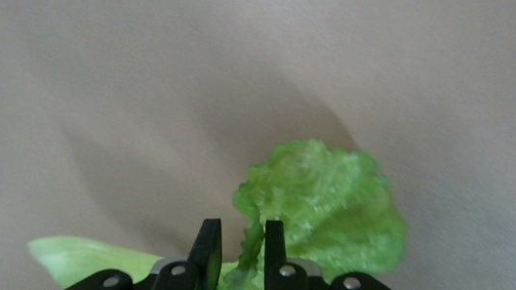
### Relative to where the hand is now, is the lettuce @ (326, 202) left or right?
Right

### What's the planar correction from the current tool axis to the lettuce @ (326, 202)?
Right: 3.7 centimetres / up: 2.2 centimetres

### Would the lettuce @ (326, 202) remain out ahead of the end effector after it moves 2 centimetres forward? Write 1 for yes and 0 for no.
0

